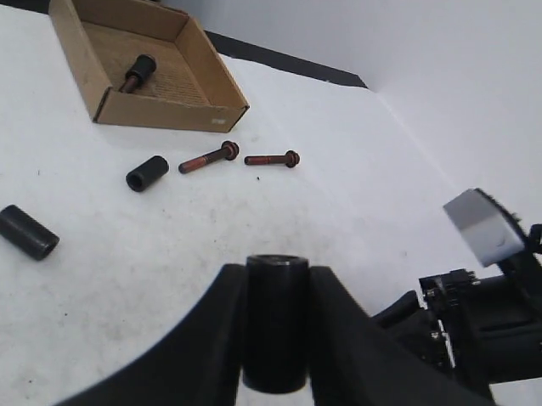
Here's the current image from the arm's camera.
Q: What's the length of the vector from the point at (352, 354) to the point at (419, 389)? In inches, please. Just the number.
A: 0.5
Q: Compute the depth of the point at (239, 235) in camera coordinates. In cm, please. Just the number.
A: 36.8
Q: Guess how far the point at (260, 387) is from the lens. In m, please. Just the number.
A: 0.108
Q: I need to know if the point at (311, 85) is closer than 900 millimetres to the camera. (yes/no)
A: Yes
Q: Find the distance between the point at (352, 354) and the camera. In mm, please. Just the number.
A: 76
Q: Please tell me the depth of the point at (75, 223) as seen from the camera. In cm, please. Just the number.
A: 28.5
